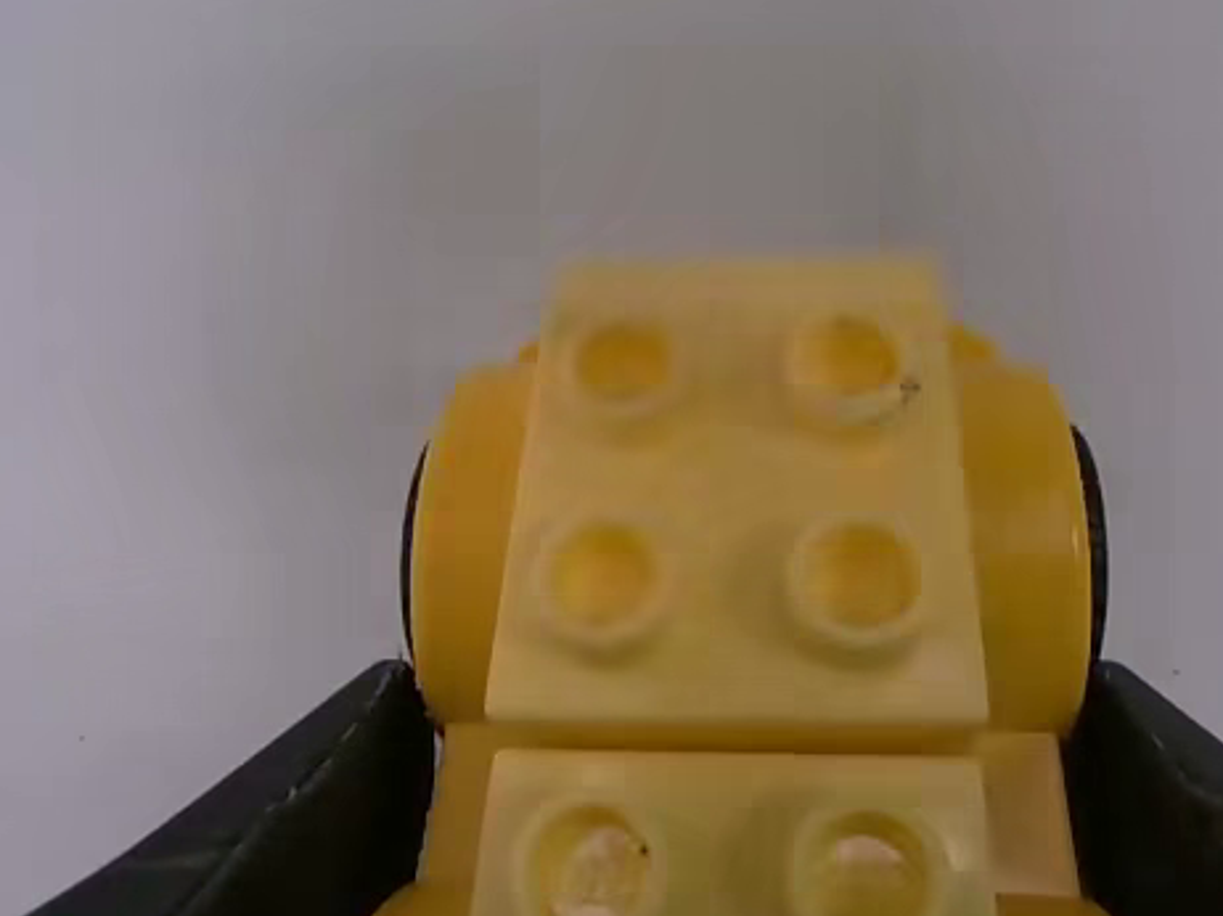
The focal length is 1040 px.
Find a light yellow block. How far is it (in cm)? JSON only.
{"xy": [641, 864], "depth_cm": 6.3}
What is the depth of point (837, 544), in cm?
7.0
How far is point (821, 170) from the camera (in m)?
0.15
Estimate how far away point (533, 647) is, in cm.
6.7
